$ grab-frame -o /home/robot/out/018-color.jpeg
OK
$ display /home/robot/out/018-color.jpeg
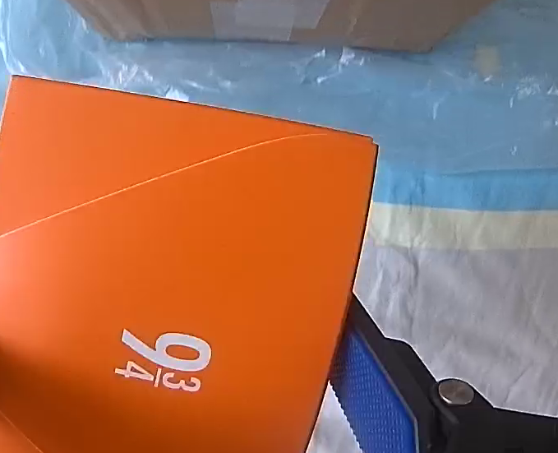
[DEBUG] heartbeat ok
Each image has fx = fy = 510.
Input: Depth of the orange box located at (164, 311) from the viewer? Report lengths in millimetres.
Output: Approximately 94 millimeters
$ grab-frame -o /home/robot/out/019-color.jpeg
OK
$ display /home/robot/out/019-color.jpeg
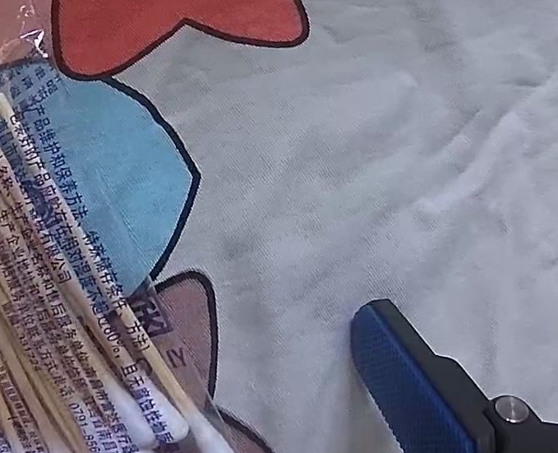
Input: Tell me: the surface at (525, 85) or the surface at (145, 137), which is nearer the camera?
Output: The surface at (145, 137)
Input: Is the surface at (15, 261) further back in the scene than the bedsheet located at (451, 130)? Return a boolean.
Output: False
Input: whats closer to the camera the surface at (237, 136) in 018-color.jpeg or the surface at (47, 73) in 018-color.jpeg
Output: The surface at (237, 136) in 018-color.jpeg
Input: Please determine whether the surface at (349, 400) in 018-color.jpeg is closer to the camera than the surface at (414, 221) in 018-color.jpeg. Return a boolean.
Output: True
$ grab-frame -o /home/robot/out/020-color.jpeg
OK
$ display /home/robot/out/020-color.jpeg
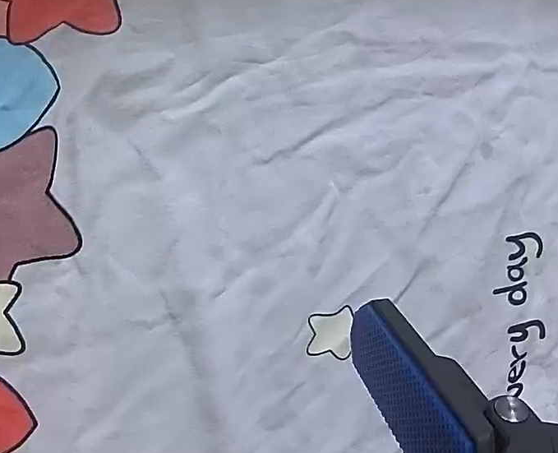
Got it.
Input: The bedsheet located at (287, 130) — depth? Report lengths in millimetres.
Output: Approximately 250 millimeters
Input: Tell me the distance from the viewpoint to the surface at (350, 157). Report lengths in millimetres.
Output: Approximately 258 millimeters
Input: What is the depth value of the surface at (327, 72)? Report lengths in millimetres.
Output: Approximately 259 millimeters
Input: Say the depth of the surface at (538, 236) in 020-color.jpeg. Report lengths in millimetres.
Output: Approximately 290 millimeters
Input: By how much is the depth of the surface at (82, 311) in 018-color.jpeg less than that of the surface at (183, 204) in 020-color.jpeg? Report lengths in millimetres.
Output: 141 millimeters
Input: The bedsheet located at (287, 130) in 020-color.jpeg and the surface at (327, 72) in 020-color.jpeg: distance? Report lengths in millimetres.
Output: Approximately 41 millimeters
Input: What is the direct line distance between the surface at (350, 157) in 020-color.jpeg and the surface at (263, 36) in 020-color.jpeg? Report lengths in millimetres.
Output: Approximately 77 millimeters
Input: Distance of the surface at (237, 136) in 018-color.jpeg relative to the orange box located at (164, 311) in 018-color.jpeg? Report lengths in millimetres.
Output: Approximately 36 millimeters
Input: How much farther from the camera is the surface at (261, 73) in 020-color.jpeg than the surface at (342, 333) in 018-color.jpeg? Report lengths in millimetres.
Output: 143 millimeters
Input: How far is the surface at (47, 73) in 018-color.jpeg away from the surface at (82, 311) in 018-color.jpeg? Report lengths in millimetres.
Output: Approximately 235 millimeters
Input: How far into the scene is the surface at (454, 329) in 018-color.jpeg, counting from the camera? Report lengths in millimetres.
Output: Approximately 327 millimeters
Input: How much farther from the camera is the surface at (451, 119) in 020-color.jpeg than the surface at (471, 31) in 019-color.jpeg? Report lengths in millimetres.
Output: 150 millimeters
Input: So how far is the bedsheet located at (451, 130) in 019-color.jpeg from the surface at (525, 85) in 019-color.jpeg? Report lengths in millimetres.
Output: Approximately 33 millimeters
